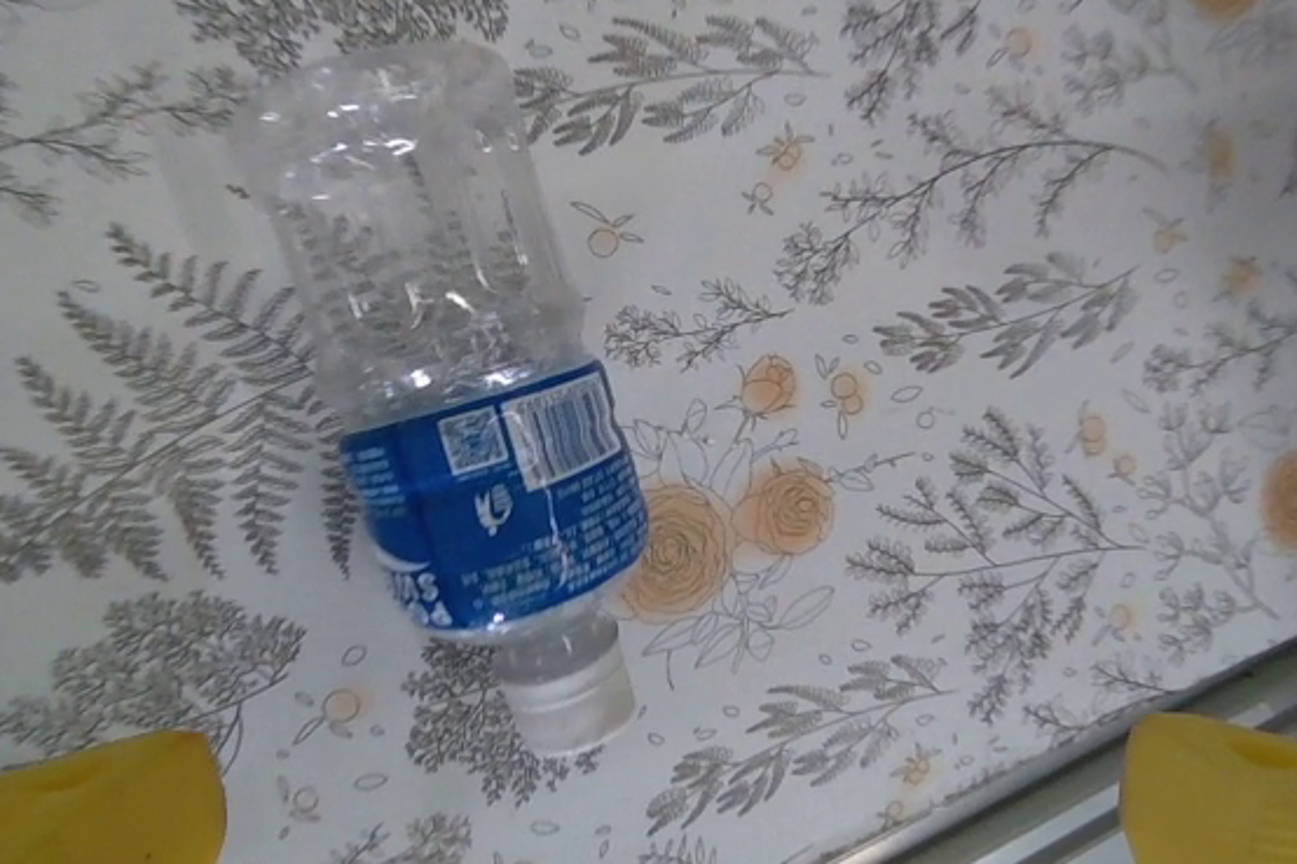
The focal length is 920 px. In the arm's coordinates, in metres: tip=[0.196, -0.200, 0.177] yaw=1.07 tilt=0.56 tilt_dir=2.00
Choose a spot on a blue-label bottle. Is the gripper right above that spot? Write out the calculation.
Blue-label bottle: at (464, 399)
Where the gripper would land: (491, 597)
Error right in the picture: about -0.004 m
Error up in the picture: about 0.041 m
Picture right, in the arm's axes = (cos(yaw), sin(yaw)) = (cos(1.07), sin(1.07)) = (0.480, 0.877)
Picture up, in the arm's axes = (-sin(yaw), cos(yaw)) = (-0.877, 0.480)
Move = error right * picture right + error up * picture up = -0.004 * (0.480, 0.877) + 0.041 * (-0.877, 0.480) = (-0.038, 0.016) m
New position = tip + move = (0.196, -0.200) + (-0.038, 0.016) = (0.158, -0.184) m
Distance to move = sqrt((-0.038)^2 + 0.016^2) = 0.041 m
Lined up (within 0.02 m)? 0.041 >= 0.02, so no
